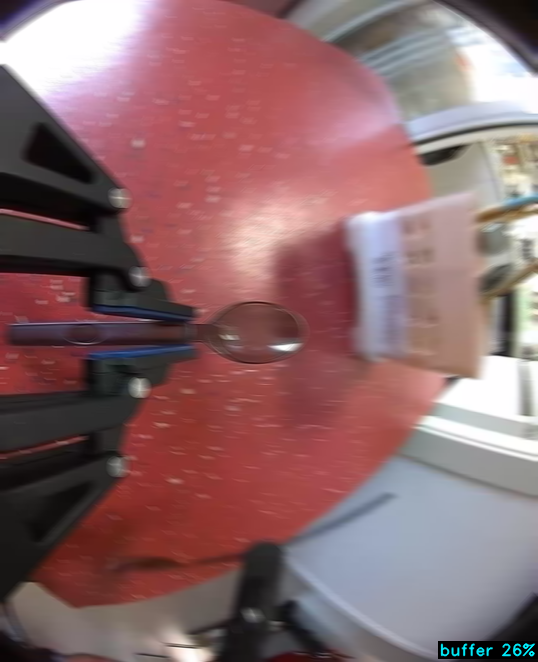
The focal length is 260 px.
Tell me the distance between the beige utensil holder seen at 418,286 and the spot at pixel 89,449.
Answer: 0.237 meters
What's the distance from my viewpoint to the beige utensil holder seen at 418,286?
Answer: 0.182 meters
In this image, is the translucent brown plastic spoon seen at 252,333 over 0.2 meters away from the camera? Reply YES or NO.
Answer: NO
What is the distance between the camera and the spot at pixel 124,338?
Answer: 0.093 meters
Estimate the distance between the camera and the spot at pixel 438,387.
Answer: 0.448 meters
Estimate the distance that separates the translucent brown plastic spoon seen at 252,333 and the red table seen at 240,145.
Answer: 0.162 meters
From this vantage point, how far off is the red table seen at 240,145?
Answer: 0.171 meters
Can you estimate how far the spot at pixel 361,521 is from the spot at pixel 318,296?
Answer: 0.519 meters
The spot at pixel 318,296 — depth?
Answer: 0.228 meters
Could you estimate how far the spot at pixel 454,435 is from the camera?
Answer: 0.339 meters
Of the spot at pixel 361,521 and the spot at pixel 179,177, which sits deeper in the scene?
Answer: the spot at pixel 361,521
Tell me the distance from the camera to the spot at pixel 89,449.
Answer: 0.061 meters
